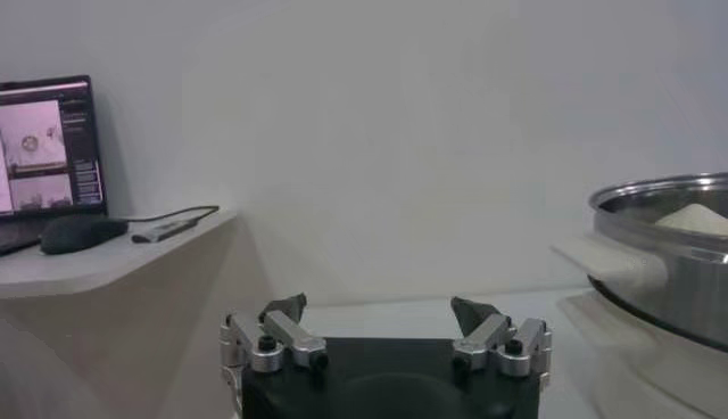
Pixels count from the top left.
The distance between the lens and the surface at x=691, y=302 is 25 centimeters.
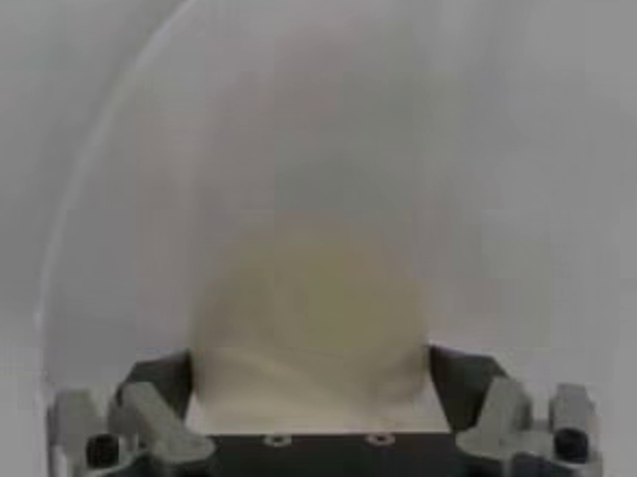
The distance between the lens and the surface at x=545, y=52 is 24 centimeters.
